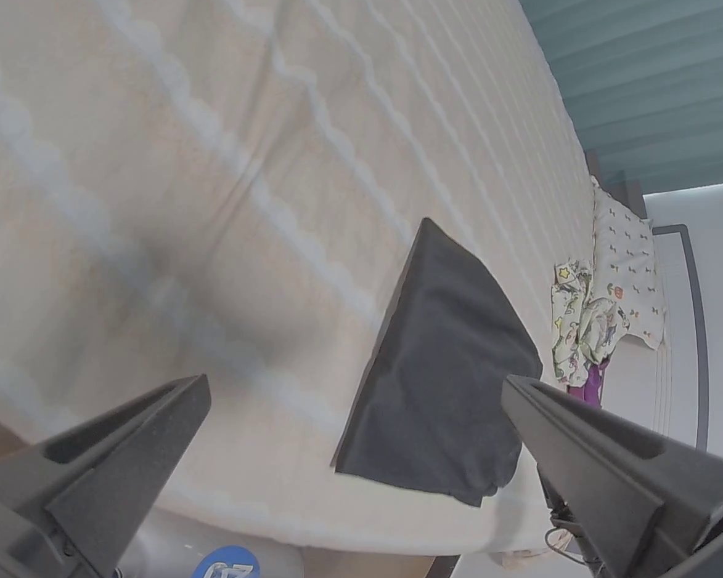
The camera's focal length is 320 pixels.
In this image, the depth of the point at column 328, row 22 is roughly 19.5 cm.
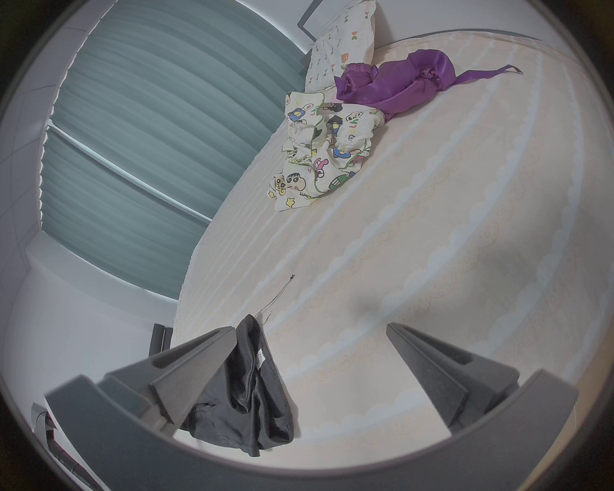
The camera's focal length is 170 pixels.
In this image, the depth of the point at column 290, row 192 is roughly 32.4 cm.
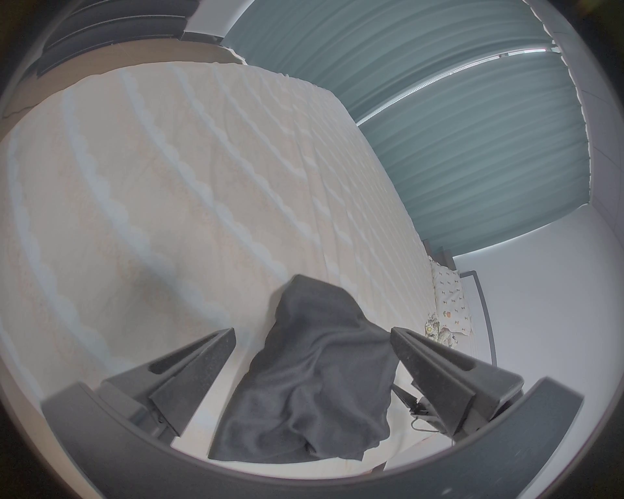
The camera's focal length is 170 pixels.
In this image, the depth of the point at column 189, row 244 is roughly 12.0 cm.
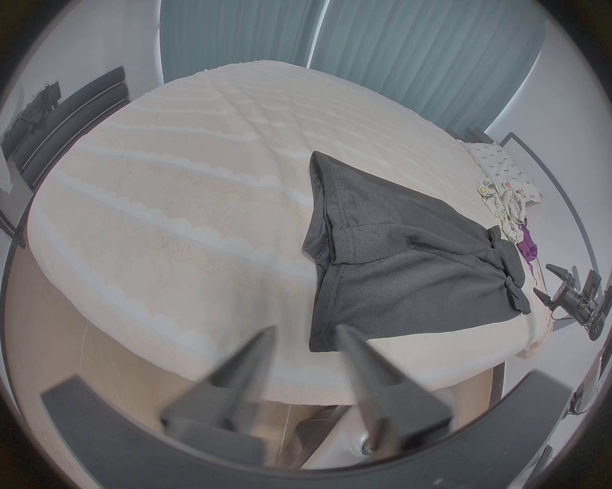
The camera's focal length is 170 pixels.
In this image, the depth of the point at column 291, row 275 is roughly 12.7 cm.
